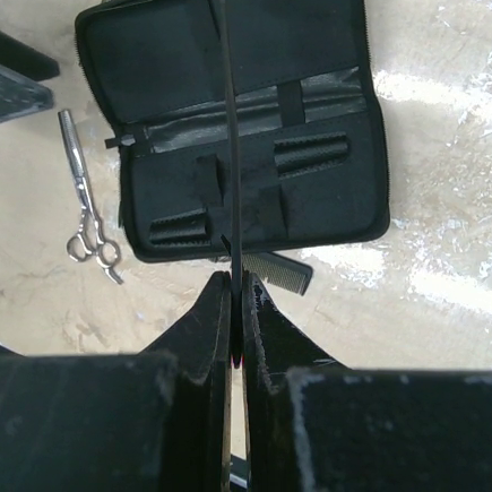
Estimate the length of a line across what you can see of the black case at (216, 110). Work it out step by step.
Physical size ~ 21.4 cm
Opposite edges: (112, 127), (372, 85)
Size in the image = sqrt((372 - 112)**2 + (127 - 85)**2) = 263 px
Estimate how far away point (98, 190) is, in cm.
41.4
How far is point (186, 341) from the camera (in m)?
0.087
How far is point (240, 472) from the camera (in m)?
0.436
